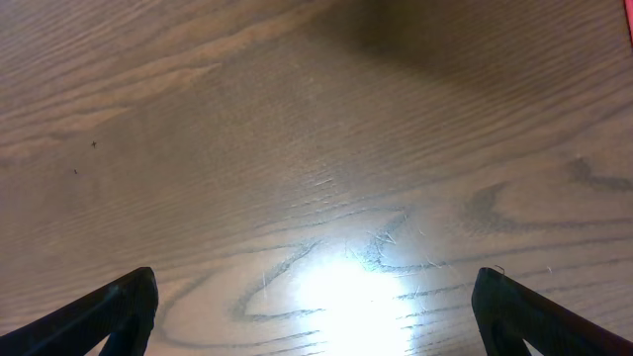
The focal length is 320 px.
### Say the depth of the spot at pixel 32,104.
13.5 inches

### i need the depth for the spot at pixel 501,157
9.9 inches

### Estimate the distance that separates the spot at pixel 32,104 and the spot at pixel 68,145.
2.5 inches

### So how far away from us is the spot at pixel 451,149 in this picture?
10.2 inches

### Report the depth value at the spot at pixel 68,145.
13.3 inches

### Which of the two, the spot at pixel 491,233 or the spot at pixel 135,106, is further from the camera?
The spot at pixel 135,106

